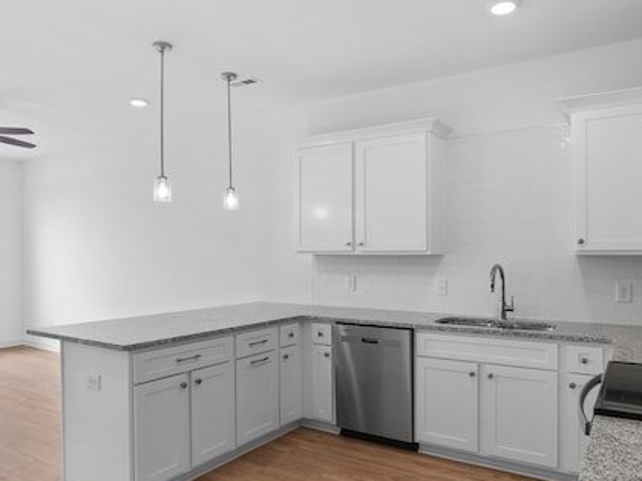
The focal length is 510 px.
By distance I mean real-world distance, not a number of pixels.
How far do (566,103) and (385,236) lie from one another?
4.78ft

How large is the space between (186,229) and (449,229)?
3003 millimetres

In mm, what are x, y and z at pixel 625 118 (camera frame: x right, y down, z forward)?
(1731, -688, 2944)

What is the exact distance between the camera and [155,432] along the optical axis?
2.75 metres

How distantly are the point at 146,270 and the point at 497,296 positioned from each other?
4045mm

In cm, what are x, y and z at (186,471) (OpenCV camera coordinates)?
(-78, 134, 294)

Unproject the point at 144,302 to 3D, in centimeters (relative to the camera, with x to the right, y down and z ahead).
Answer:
(-207, 74, 602)

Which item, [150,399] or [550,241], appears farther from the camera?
[550,241]

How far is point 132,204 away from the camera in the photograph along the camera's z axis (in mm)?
6170

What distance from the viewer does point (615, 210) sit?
2964 millimetres

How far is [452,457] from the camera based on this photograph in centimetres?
333

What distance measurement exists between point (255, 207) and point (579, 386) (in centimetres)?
324

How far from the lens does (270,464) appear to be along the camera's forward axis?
3.28 m

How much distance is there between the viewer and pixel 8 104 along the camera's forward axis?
479 centimetres

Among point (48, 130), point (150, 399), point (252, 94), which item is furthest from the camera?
point (48, 130)

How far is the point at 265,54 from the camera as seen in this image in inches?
142

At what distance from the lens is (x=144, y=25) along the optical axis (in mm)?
3141

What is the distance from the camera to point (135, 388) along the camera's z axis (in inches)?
104

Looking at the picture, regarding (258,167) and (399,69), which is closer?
(399,69)

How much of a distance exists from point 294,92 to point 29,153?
459 cm

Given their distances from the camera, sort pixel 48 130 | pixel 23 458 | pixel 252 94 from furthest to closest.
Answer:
pixel 48 130 → pixel 252 94 → pixel 23 458

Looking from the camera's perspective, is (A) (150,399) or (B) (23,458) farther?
(B) (23,458)

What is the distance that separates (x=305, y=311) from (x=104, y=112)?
2.85 metres
